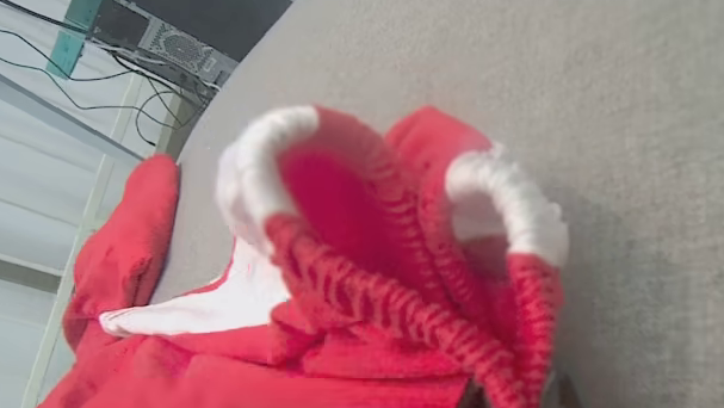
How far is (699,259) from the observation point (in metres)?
0.099

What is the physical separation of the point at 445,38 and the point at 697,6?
0.358 feet

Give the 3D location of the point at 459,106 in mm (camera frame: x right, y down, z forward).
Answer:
(31, -31, 195)

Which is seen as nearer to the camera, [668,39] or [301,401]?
[668,39]

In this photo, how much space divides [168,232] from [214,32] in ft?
3.503

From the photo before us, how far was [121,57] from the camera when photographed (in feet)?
4.727

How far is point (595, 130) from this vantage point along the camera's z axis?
0.137 metres

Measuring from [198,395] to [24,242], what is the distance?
215.3cm

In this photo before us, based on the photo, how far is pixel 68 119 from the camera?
157.5cm

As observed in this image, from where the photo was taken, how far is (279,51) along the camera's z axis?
0.471 meters

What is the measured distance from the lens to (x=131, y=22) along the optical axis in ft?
4.554

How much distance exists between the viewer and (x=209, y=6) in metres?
1.499

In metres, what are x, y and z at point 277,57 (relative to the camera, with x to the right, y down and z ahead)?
(-0.056, -0.100, 0.471)

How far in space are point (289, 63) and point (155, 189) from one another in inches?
7.19

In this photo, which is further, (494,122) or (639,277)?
(494,122)

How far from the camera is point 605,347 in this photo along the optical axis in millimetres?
110

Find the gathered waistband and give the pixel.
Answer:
(419, 321)
